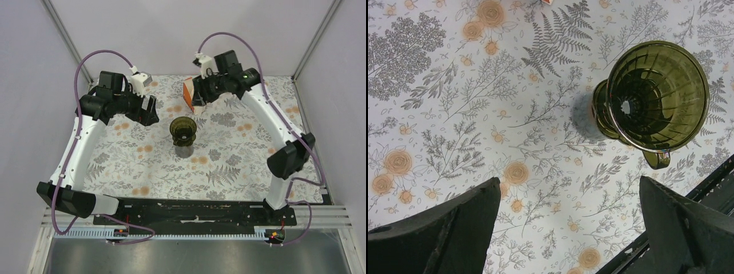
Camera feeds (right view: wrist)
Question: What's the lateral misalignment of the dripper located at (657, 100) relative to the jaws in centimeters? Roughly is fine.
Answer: right: 10 centimeters

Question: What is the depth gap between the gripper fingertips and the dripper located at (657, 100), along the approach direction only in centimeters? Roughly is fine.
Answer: approximately 15 centimeters

